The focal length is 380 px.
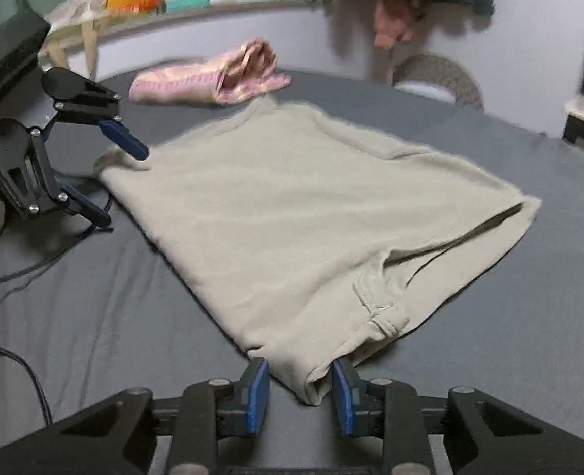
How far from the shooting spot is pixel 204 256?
0.23 m

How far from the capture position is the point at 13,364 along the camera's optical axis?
0.611 feet

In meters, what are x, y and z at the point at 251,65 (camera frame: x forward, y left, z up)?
(0.556, 0.064, 0.274)

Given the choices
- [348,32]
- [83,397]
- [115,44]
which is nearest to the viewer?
[83,397]

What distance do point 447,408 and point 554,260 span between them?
21.9cm

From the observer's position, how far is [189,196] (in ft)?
0.94

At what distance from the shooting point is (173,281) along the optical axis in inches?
9.27

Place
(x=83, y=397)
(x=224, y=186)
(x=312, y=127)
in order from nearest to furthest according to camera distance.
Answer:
(x=83, y=397), (x=224, y=186), (x=312, y=127)

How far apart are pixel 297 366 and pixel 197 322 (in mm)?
88

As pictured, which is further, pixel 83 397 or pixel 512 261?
pixel 512 261

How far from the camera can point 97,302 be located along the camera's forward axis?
22.6cm

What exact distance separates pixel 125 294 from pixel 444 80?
63.87 inches

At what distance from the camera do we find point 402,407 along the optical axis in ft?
0.26

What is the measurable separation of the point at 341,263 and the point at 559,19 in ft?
4.99

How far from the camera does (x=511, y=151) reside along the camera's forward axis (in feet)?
1.25

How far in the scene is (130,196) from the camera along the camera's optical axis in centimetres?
29.3

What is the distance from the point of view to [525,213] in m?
0.26

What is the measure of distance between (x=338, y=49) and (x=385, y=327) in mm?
1581

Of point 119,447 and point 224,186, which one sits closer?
point 119,447

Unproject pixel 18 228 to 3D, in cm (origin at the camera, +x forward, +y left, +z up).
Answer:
(31.8, 28.3, 1.6)

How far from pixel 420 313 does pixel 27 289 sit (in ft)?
0.93

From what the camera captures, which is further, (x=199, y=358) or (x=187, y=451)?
(x=199, y=358)

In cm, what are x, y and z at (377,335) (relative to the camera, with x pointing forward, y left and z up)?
(14.4, -3.4, -3.9)
